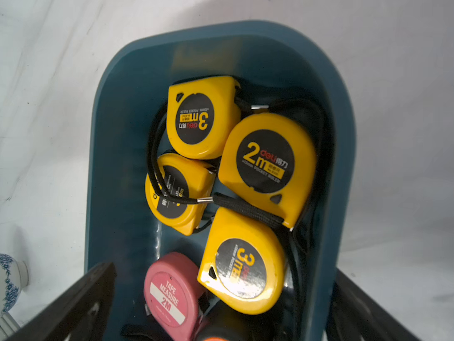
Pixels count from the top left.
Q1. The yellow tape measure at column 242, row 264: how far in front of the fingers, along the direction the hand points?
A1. 0.019 metres

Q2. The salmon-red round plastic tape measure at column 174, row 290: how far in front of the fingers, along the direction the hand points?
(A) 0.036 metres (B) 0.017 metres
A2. A

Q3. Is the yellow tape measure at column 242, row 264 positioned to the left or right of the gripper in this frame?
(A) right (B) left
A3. A

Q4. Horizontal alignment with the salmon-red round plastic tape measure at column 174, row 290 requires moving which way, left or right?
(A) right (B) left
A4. B

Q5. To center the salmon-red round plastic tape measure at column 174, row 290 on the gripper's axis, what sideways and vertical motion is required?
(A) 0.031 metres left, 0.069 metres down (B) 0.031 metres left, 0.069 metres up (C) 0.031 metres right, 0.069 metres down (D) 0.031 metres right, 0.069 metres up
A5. A

